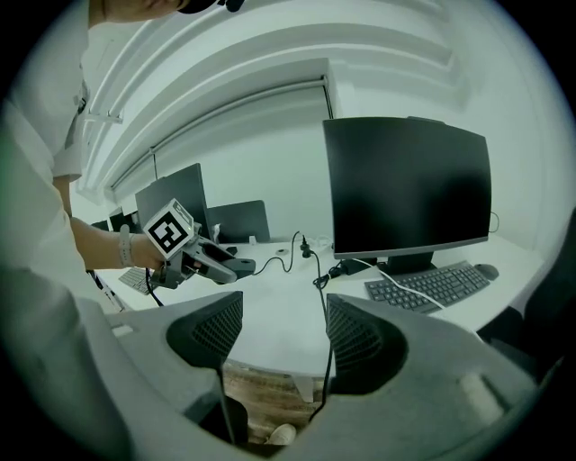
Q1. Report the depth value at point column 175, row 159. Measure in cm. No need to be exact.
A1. I'd estimate 98 centimeters.

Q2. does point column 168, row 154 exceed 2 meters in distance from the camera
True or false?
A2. False

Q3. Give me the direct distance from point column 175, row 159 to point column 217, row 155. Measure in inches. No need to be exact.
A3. Straight line: 20 inches.

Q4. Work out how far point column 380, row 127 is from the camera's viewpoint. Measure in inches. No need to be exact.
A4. Roughly 9 inches.

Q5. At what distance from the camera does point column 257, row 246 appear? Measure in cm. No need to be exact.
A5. Approximately 75 centimeters.

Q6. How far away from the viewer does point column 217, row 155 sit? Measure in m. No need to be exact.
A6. Estimated at 0.91 meters.

